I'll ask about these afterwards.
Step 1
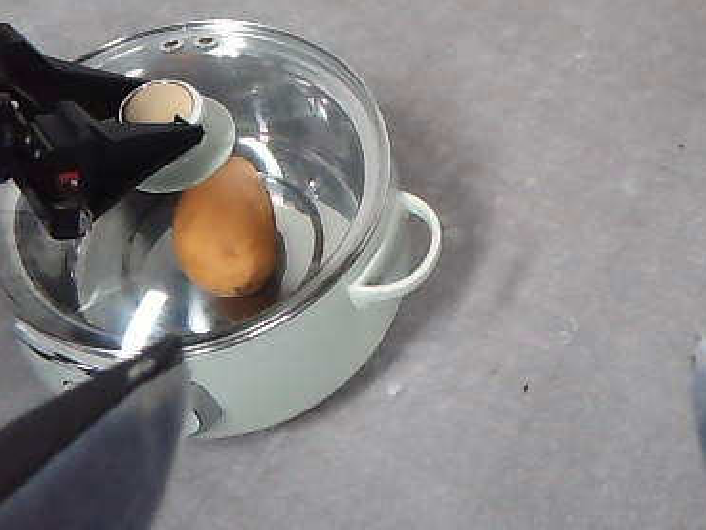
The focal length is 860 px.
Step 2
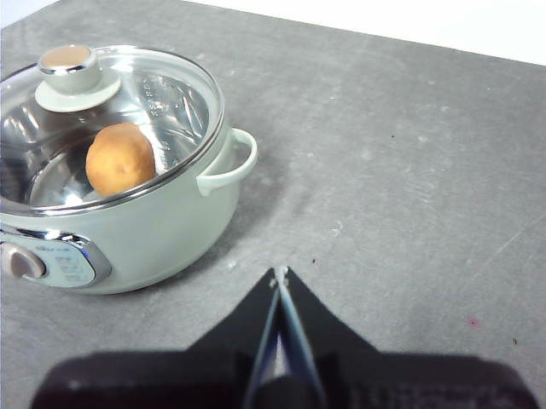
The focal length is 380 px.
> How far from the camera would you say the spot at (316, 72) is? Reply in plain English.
Relative to the camera, the spot at (316, 72) sits at a depth of 25.8 inches.
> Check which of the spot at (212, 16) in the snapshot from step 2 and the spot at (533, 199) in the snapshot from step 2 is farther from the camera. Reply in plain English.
Between the spot at (212, 16) in the snapshot from step 2 and the spot at (533, 199) in the snapshot from step 2, the one lying at greater depth is the spot at (212, 16) in the snapshot from step 2.
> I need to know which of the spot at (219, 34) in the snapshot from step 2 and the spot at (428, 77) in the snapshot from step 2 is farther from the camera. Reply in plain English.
Of the spot at (219, 34) in the snapshot from step 2 and the spot at (428, 77) in the snapshot from step 2, the one farther from the camera is the spot at (219, 34) in the snapshot from step 2.
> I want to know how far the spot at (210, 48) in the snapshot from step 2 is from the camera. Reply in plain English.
From the lens, the spot at (210, 48) in the snapshot from step 2 is about 28.2 inches away.
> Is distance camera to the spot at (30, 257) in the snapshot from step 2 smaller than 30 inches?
Yes.
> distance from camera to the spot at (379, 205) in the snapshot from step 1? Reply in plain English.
The camera is separated from the spot at (379, 205) in the snapshot from step 1 by 19.4 inches.
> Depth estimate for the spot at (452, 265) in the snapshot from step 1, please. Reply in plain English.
In camera coordinates, the spot at (452, 265) in the snapshot from step 1 has a depth of 24.4 inches.
